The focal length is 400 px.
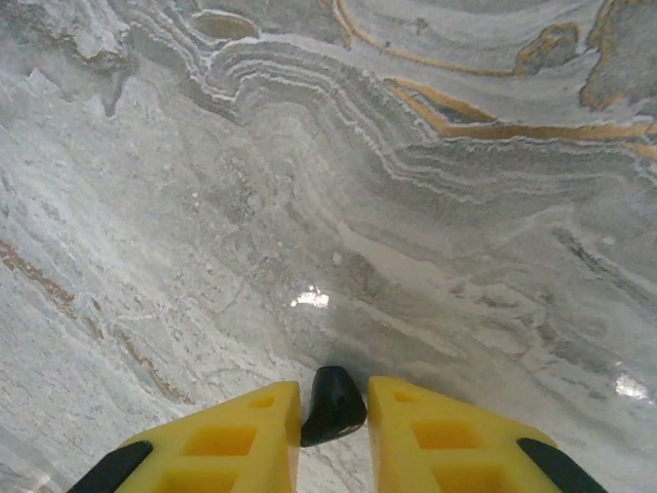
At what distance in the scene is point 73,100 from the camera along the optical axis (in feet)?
0.362

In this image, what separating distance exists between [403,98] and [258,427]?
0.067m

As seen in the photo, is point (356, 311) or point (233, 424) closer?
point (233, 424)

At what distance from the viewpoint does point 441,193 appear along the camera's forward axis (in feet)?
0.265

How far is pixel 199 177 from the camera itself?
102 mm

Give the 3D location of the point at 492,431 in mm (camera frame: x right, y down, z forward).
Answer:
(27, 31, 66)

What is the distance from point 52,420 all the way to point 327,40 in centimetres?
18.0

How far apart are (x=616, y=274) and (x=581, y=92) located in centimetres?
3.3

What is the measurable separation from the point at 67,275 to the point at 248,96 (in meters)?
0.093

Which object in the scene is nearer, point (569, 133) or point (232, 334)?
point (569, 133)

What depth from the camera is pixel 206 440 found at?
0.071 meters

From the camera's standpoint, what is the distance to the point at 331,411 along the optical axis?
0.305ft

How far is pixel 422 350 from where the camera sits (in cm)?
9.2

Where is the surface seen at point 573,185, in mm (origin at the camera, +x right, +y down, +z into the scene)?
(44, -11, 72)

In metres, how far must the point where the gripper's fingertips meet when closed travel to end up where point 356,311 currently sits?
0.021

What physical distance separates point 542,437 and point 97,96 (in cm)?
12.8

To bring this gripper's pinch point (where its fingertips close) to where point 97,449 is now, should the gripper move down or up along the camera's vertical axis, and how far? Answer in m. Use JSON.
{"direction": "down", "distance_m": 0.045}

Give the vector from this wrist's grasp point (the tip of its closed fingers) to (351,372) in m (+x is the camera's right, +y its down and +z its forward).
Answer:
(0.004, -0.004, 0.007)

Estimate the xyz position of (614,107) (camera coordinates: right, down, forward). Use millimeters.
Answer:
(47, -23, 66)

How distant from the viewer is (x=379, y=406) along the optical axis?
7.8 cm

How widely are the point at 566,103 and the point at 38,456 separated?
0.767 feet

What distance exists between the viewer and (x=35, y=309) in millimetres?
145

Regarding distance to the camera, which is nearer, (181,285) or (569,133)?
(569,133)

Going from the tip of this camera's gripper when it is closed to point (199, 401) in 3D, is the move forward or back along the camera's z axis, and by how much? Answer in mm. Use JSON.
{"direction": "forward", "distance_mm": 32}

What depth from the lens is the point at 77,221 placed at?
0.124m
